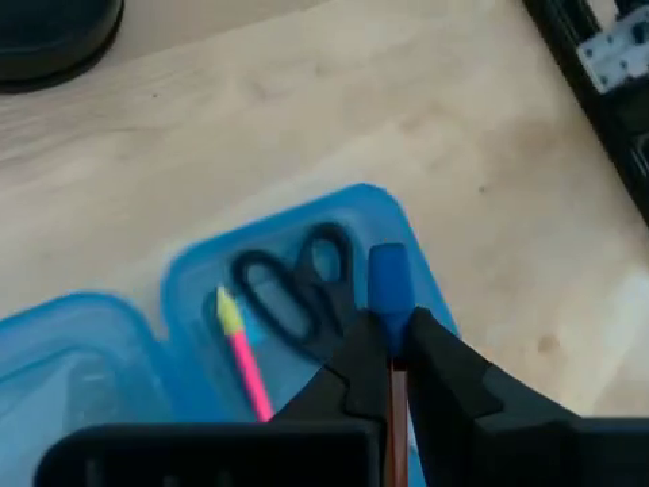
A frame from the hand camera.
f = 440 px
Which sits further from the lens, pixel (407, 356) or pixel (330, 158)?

pixel (330, 158)

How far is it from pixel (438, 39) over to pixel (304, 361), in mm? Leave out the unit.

279

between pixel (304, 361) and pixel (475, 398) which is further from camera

pixel (304, 361)

